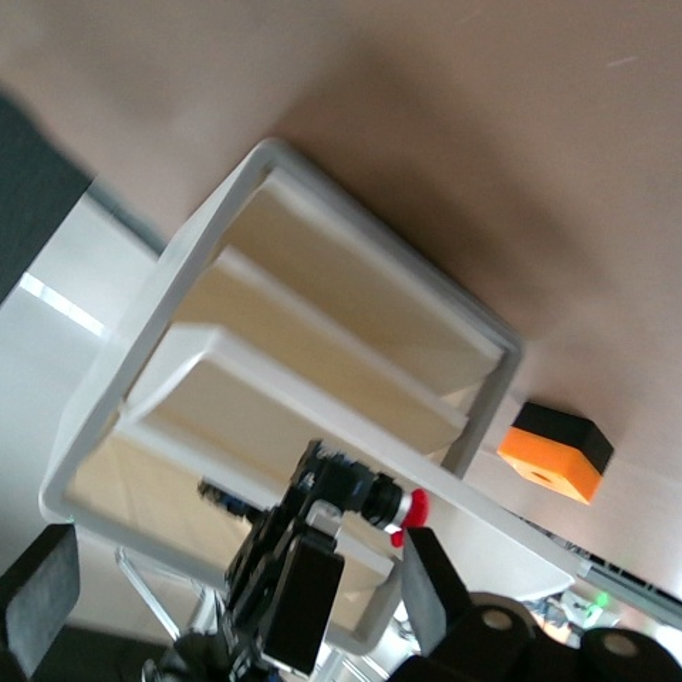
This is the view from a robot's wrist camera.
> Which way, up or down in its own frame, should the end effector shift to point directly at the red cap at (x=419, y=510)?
Move the gripper down.
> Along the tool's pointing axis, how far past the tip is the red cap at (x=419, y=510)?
16.0 cm along the approach axis.
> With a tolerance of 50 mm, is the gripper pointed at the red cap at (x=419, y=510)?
no
